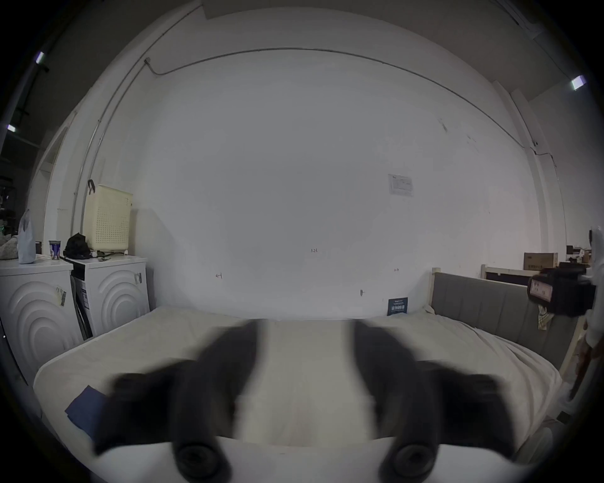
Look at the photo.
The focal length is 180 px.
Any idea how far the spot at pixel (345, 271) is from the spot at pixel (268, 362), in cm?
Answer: 75.9 cm.
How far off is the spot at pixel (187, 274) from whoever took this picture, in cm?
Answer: 112.1 cm.
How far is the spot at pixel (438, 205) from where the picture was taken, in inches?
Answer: 47.9 in.
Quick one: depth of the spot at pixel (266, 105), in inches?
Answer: 46.3 in.
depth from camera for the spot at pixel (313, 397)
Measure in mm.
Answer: 419 mm.
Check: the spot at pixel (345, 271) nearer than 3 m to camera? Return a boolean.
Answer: True
